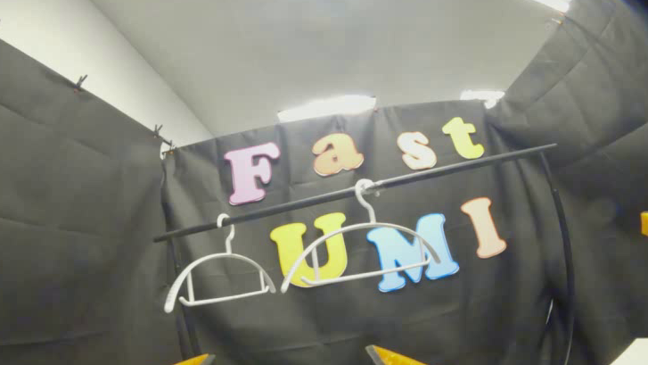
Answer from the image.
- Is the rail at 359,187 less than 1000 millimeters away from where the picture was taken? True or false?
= true
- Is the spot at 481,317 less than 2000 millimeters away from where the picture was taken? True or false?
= true
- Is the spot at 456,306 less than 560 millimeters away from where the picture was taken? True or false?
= false
